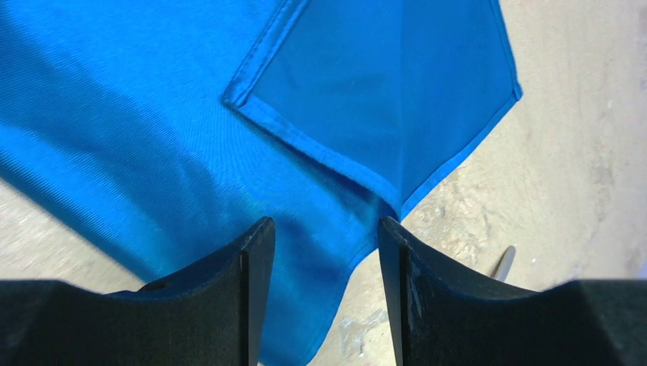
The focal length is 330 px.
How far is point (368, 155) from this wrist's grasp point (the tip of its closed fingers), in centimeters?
4.7

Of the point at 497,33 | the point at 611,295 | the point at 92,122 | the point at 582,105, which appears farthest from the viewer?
the point at 582,105

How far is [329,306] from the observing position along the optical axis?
0.604 feet

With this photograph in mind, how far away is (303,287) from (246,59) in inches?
4.50

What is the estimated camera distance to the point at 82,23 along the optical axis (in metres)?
0.111

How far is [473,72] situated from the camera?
8.23 inches

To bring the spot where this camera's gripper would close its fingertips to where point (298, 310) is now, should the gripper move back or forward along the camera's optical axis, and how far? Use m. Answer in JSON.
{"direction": "forward", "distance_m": 0.024}

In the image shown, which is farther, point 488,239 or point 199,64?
point 488,239

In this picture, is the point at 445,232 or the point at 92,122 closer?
the point at 92,122

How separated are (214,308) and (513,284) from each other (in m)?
0.294

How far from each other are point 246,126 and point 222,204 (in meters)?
0.037

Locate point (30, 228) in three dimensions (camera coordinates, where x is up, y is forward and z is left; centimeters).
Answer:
(-1.4, 11.8, 10.7)

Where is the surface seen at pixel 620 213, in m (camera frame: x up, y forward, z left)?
(-0.028, 0.374, -0.333)

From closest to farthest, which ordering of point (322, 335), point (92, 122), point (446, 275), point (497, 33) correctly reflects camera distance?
point (446, 275) < point (92, 122) < point (322, 335) < point (497, 33)

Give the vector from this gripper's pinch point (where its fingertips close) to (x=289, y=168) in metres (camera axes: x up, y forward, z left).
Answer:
(0.025, 0.011, 0.018)

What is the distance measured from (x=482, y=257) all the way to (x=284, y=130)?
19.4 centimetres

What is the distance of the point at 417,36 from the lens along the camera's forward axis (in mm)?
181

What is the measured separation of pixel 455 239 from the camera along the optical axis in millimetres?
238

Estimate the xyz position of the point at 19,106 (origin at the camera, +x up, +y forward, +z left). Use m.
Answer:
(0.027, 0.107, 0.102)

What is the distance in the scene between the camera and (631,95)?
0.325 metres

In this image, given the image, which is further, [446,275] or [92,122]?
[92,122]

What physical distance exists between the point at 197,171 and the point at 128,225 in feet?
0.110

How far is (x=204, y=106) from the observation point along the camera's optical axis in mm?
136

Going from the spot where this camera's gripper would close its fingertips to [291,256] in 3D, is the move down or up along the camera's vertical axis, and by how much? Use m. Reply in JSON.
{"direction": "down", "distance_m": 0.019}

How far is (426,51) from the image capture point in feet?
0.613

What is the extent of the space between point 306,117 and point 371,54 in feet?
0.158

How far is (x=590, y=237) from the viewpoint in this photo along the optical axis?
350 mm
